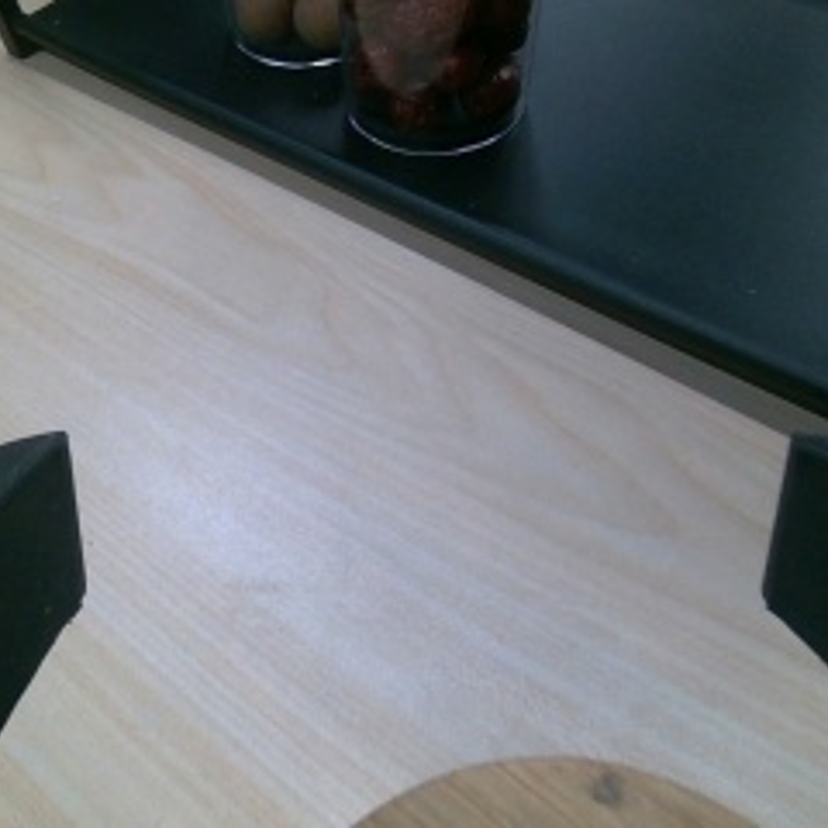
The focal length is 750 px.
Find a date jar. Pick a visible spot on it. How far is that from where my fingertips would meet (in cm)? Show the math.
Where the fingertips would meet: at (413, 457), depth: about 11.2 cm
Date jar: at (439, 56), depth: about 22.8 cm
Ahead = object depth - fingertip depth = 22.8 - 11.2 = 11.6 cm
Right of the fingertips: about 1.7 cm
Down from the fingertips: about -11.5 cm
Distance = sqrt(ahead^2 + right^2 + down^2) = sqrt(11.6^2 + 1.7^2 + (-11.5)^2) = 16.4 cm
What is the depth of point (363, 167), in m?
0.253
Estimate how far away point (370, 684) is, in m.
0.166
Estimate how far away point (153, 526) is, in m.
0.191
